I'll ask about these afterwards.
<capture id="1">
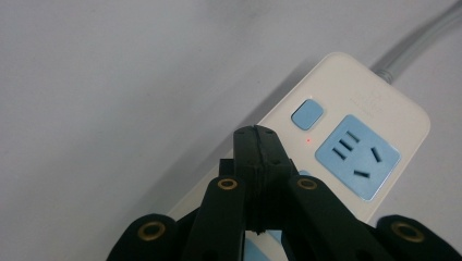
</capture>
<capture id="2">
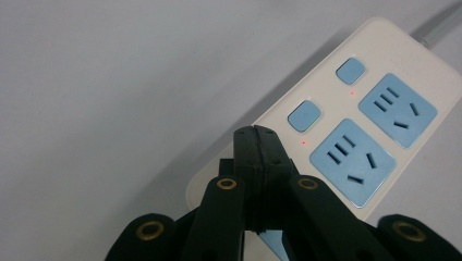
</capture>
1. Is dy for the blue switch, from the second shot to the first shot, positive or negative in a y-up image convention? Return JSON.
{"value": "negative"}
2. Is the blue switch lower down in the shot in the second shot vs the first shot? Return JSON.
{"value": "no"}
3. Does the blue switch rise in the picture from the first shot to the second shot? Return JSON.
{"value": "yes"}
